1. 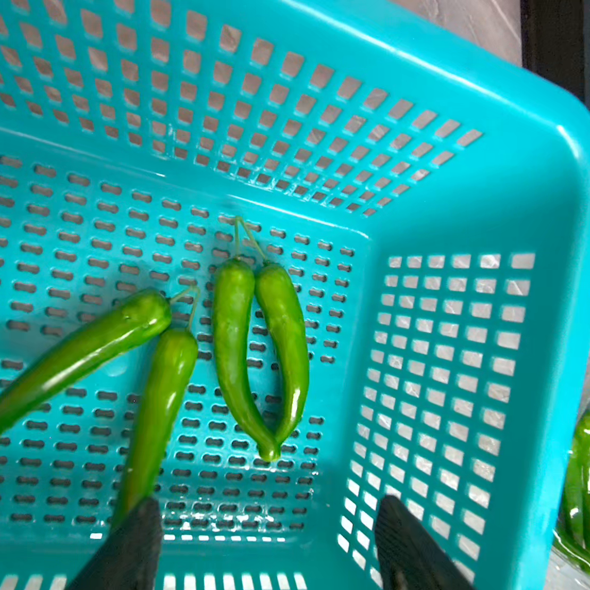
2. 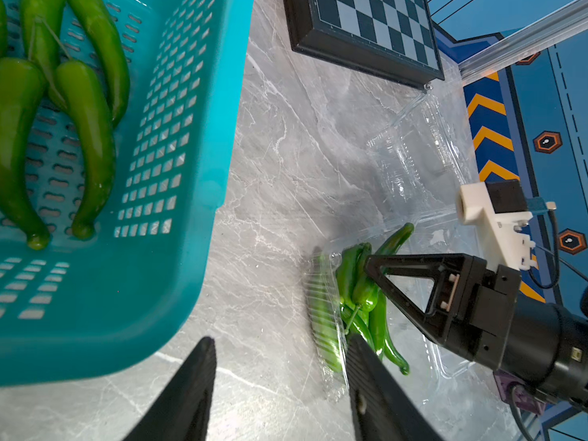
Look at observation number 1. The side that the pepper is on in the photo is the left.
